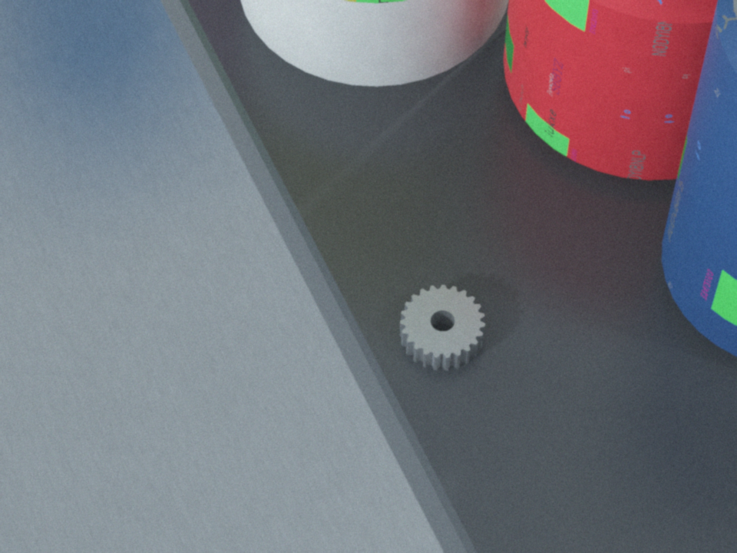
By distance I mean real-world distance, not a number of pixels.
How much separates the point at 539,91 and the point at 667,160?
1.68 inches

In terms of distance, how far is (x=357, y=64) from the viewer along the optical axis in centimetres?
59.9

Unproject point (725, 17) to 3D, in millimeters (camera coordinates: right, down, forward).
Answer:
(86, -63, 474)

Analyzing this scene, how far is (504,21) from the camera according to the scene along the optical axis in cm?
62.1

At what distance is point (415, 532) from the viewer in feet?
4.133

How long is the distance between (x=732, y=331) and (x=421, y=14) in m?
0.132

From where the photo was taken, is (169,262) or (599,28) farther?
(169,262)

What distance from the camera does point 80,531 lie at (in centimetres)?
126.1

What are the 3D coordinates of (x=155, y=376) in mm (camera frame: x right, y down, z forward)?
(-144, 68, 1321)

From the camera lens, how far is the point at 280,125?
1.968 feet

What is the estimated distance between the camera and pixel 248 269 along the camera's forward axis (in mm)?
1365

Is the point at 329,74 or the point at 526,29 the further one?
the point at 329,74

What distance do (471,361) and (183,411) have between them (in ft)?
2.523

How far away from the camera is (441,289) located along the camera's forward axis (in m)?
0.560

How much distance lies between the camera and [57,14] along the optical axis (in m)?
1.486

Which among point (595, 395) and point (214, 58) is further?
point (214, 58)

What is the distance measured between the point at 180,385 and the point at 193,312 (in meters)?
0.058
